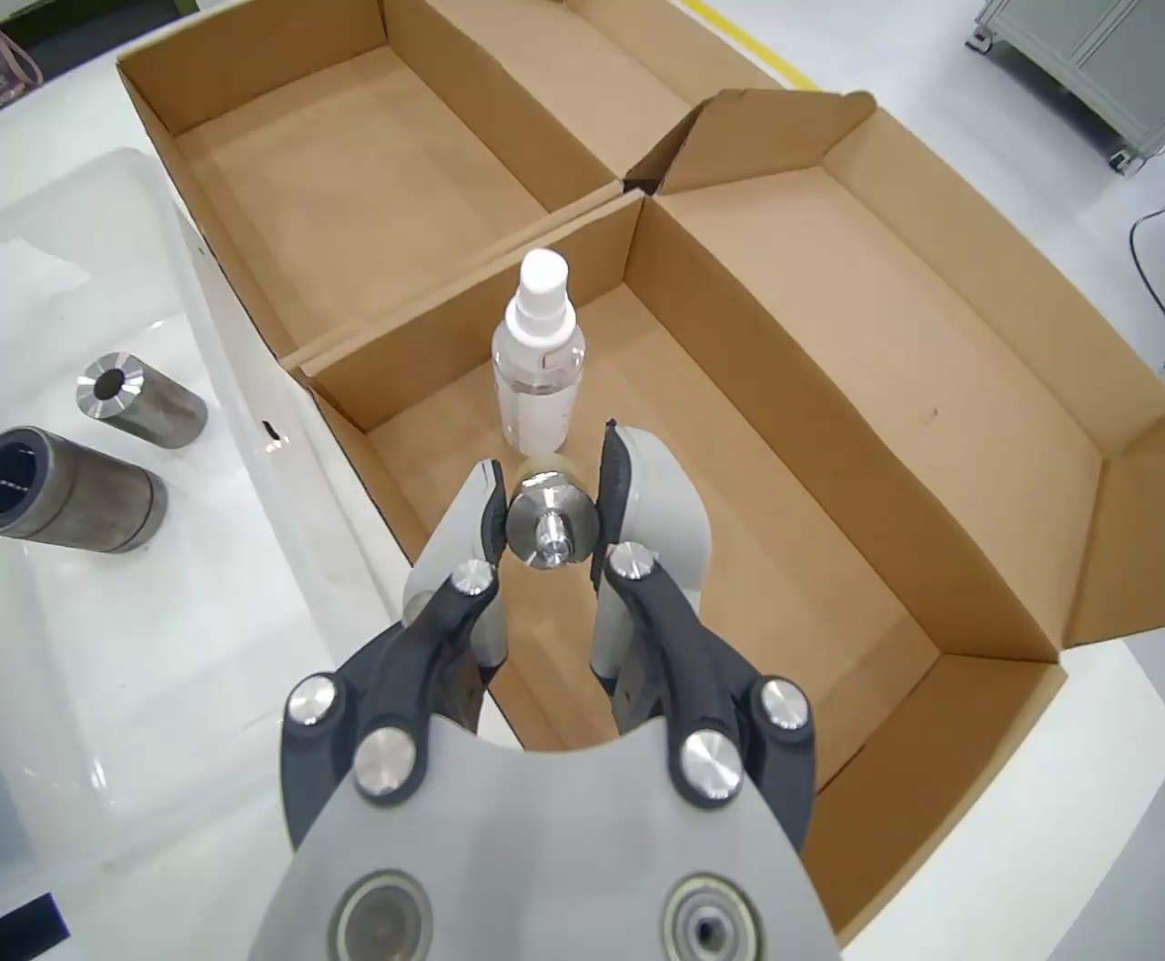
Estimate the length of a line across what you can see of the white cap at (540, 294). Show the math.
Real size: about 3.1 cm
Edges: (540, 248), (540, 341)
Apparent size = 341 - 248 = 93 px
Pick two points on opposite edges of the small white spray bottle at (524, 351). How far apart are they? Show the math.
Real size: about 3.6 cm
Edges: (492, 351), (584, 351)
Apparent size = 584 - 492 = 92 px
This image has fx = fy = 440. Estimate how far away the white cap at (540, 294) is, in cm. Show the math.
Distance from the camera = focal length * real size / apparent size = 440 * 3.1 / 93 = 14.7 cm
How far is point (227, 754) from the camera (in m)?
0.207
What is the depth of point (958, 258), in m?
0.302
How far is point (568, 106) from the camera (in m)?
0.274
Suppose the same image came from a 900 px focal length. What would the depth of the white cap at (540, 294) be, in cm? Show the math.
Distance from the camera = focal length * real size / apparent size = 900 * 3.1 / 93 = 30.0 cm
